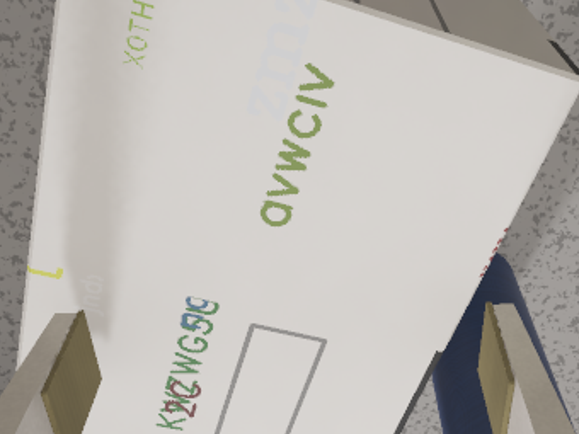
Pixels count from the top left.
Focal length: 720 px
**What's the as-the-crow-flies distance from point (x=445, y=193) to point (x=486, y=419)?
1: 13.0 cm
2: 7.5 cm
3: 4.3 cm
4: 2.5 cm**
2

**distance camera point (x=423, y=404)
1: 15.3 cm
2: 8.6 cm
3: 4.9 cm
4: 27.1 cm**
4

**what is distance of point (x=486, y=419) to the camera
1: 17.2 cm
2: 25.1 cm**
1

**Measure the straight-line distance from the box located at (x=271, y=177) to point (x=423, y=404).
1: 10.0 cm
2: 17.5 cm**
2

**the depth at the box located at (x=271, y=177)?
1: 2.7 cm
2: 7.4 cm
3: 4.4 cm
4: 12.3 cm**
4

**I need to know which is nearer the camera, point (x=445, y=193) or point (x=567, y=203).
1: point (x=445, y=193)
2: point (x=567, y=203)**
1

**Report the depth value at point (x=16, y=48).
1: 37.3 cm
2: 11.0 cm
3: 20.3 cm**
3

